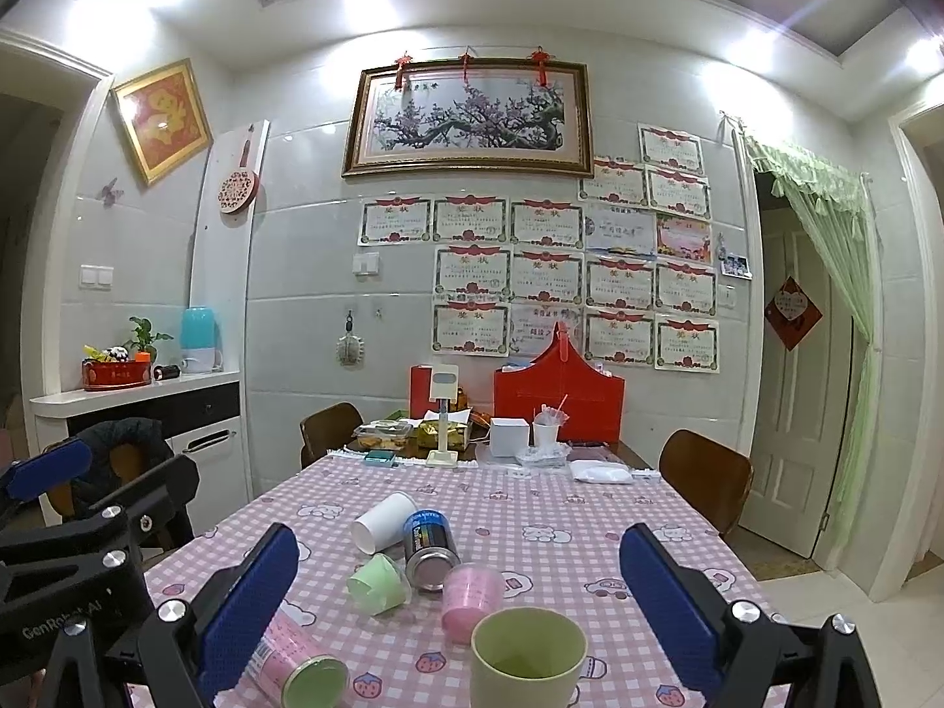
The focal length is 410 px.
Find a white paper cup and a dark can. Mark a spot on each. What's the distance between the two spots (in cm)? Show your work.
White paper cup: pixel (380, 528), depth ≈ 52.5 cm
Dark can: pixel (431, 554), depth ≈ 43.9 cm
Difference in the image plane ≈ 7.5 cm
Depth difference = 52.5 - 43.9 = 8.6 cm
Distance = √(difference in the image plane² + depth difference²) = √(7.5² + 8.6²) = 11.4 cm
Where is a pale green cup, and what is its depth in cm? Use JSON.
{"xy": [529, 652], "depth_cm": 27.4}
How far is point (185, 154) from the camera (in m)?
1.233
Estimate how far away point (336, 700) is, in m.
0.263
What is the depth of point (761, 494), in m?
1.885
